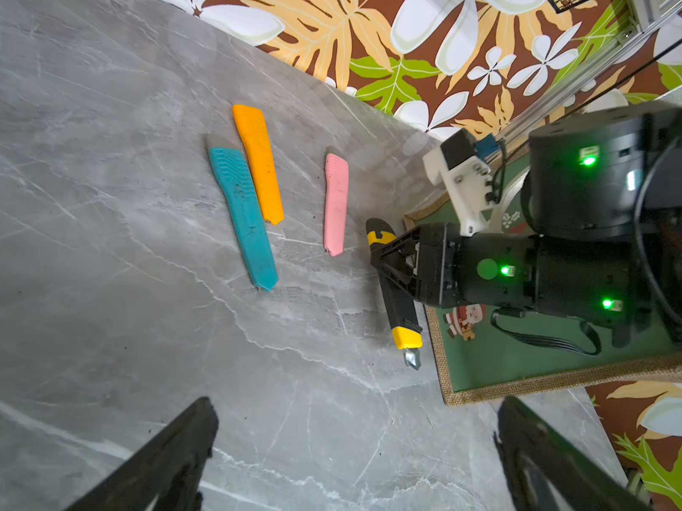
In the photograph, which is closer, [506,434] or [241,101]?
[506,434]

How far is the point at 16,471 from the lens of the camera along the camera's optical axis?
0.15 meters

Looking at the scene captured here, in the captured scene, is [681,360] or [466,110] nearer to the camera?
[681,360]

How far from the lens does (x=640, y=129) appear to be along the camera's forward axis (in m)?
0.13

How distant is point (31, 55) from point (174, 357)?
0.26m

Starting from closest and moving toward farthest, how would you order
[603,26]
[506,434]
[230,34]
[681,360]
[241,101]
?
1. [506,434]
2. [681,360]
3. [241,101]
4. [230,34]
5. [603,26]

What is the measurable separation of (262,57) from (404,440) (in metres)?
0.49

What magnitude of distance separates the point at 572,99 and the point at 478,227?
67.4 centimetres

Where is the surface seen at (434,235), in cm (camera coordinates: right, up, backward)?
(7.5, 1.5, -22.4)

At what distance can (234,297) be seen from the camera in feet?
0.82

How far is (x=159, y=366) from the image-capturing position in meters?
0.20

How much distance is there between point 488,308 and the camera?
320 mm

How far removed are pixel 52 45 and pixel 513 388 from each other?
1.687 ft

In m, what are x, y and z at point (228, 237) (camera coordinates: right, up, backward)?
(-0.103, 0.015, -0.269)

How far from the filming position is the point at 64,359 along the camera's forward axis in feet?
0.59

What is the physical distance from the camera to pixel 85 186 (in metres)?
0.22

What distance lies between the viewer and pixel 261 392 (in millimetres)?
230

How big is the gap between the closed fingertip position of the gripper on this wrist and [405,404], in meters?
0.23

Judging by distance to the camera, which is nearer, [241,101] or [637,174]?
[637,174]

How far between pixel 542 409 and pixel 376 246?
0.39 metres

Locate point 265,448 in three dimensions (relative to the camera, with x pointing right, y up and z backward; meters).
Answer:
(-0.055, -0.133, -0.215)

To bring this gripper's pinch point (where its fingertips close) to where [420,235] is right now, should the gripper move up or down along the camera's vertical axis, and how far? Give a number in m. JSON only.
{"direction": "up", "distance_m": 0.065}

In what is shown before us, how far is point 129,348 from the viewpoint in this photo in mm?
197

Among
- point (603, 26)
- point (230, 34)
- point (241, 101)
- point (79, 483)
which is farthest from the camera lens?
point (603, 26)

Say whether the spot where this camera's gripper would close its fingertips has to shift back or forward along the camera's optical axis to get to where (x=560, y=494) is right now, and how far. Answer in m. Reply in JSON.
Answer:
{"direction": "back", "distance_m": 0.031}

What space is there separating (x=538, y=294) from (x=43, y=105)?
0.39 m

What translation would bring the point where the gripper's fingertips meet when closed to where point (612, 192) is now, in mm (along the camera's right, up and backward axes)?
(132, 79, -42)
